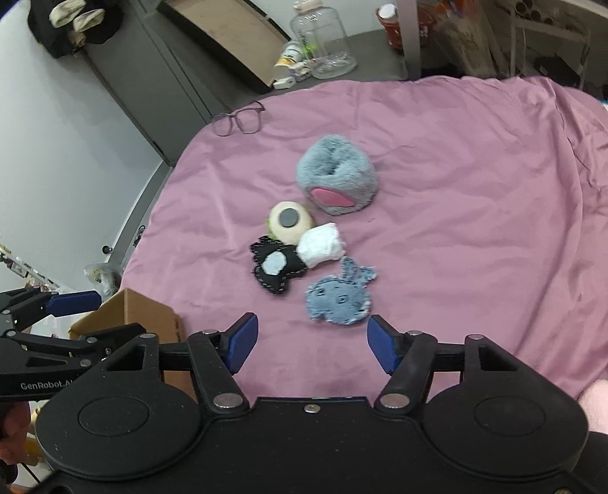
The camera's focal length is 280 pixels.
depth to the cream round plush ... 32.5 cm
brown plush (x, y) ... No brown plush in view
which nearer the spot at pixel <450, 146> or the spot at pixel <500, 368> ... The spot at pixel <500, 368>
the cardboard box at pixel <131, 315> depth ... 24.6 cm
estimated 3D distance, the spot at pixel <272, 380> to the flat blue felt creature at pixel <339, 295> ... 10.7 cm
